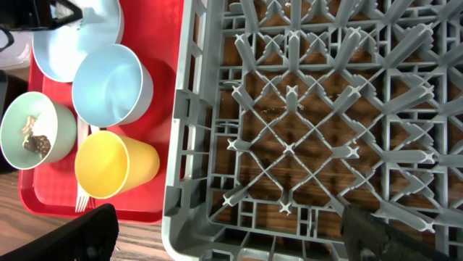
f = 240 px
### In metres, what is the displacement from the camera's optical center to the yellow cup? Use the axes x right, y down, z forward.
(-0.160, 0.049, 0.311)

